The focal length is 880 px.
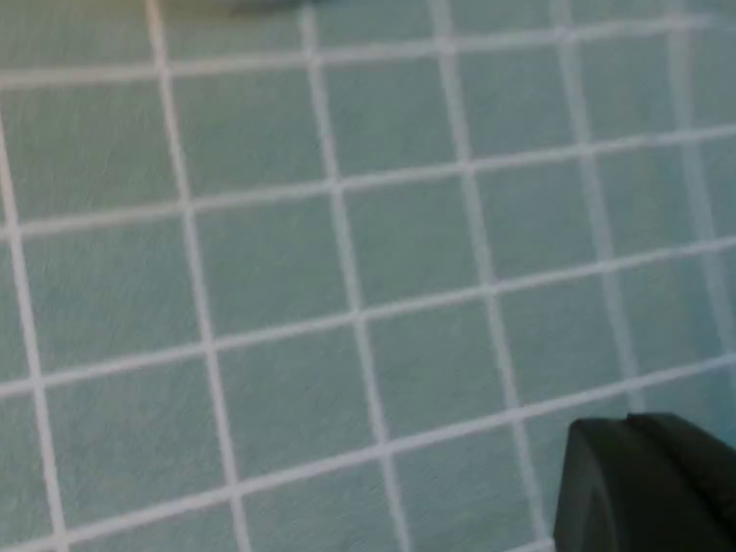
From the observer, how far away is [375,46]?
244 millimetres

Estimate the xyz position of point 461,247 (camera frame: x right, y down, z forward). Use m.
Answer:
(0.027, -0.008, 0.255)

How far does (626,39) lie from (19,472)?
0.219 metres

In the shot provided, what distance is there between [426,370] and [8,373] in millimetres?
111

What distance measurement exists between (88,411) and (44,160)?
6.2 centimetres

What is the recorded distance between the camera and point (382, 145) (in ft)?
0.804

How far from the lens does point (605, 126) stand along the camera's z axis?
0.278 m

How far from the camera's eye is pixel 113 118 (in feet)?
0.709

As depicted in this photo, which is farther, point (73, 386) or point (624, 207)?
point (624, 207)

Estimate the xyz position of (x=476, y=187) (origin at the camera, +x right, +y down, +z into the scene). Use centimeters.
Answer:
(3.1, -2.6, 25.8)

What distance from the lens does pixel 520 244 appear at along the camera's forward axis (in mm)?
263

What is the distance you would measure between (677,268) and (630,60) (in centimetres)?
6.7

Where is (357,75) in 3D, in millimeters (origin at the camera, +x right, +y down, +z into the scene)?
(-3, -55, 242)

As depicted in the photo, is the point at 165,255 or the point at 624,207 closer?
the point at 165,255

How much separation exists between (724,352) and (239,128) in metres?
0.171

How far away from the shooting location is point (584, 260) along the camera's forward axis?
0.272m

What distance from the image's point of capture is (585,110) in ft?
0.904

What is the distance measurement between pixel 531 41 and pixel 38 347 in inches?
6.52

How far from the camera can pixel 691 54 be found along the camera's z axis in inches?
11.51

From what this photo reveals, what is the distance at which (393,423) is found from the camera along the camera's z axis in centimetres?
24.2
